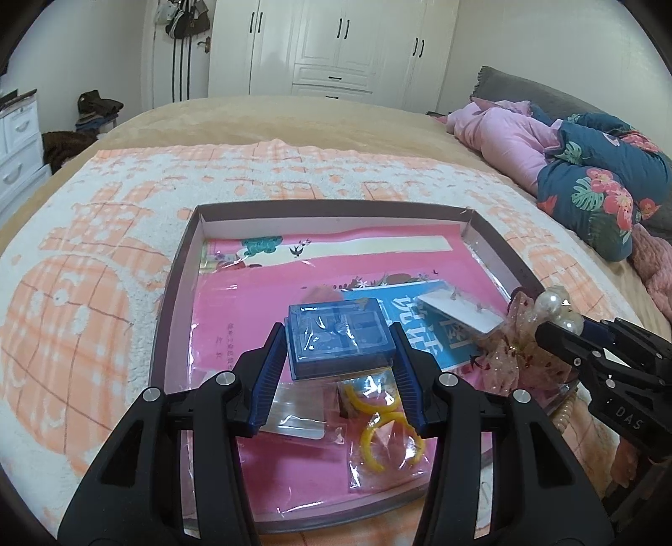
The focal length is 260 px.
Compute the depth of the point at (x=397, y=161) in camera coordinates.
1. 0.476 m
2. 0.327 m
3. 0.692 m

1. 0.476 m

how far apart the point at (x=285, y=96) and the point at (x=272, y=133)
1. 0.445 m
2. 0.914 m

2. 0.914 m

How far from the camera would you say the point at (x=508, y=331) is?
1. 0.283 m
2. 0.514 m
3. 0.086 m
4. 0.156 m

4. 0.156 m

